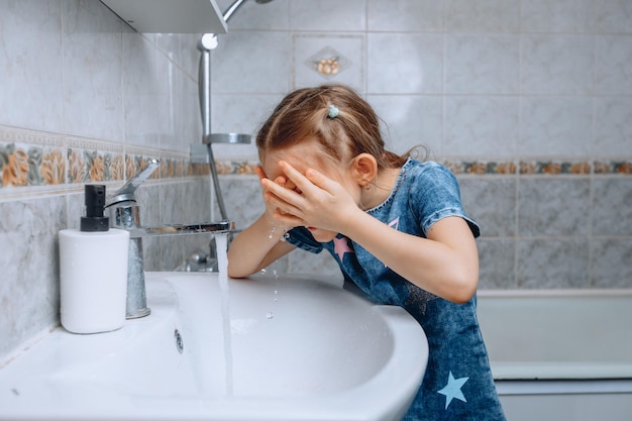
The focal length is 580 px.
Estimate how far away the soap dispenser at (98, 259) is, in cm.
54.1
